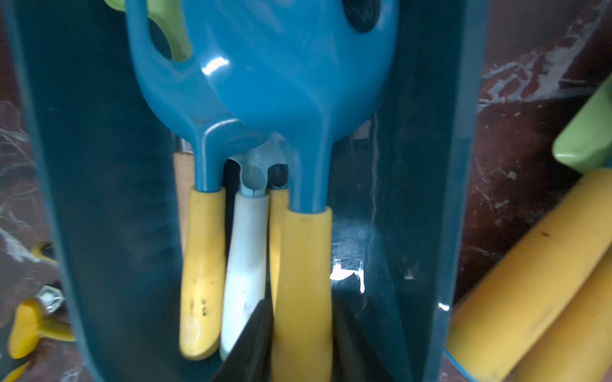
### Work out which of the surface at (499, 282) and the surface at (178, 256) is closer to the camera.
The surface at (499, 282)

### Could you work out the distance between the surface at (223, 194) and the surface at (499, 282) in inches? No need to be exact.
5 inches

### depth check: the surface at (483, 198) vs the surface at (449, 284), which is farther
The surface at (483, 198)

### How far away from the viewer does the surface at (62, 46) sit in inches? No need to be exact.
3 inches

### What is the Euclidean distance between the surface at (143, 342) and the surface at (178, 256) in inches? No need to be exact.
2 inches

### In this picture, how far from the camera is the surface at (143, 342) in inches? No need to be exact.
5 inches

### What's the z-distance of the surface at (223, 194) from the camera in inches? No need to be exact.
4 inches

